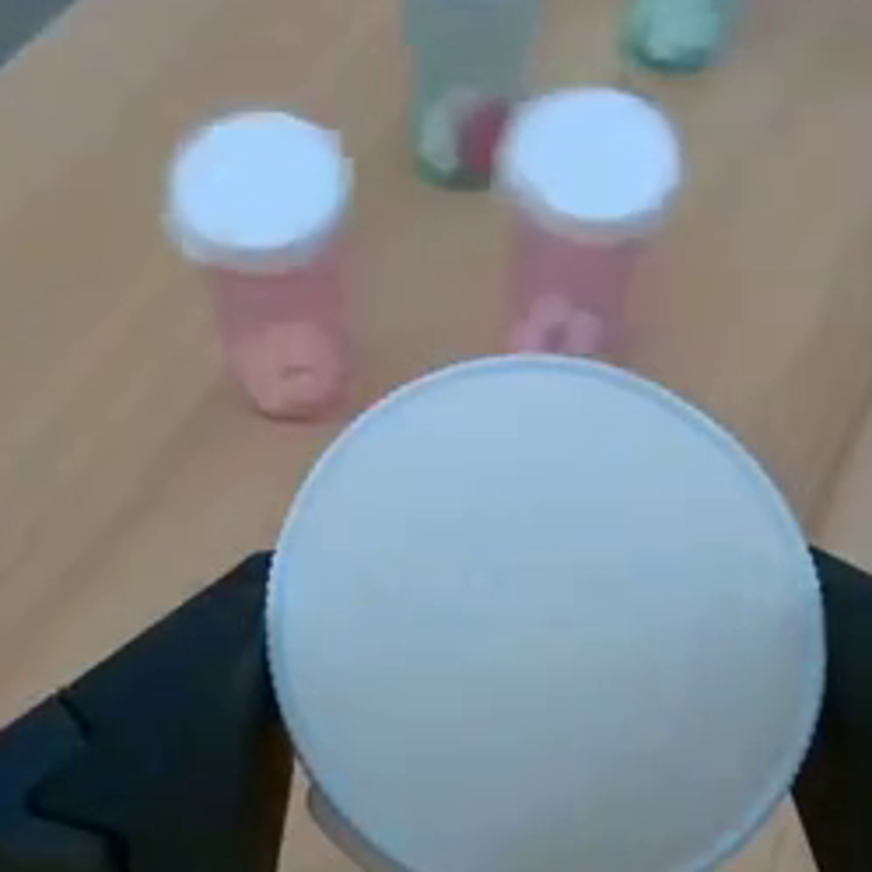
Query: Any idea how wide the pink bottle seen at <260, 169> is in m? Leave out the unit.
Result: 0.022
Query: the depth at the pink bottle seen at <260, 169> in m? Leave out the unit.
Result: 0.174
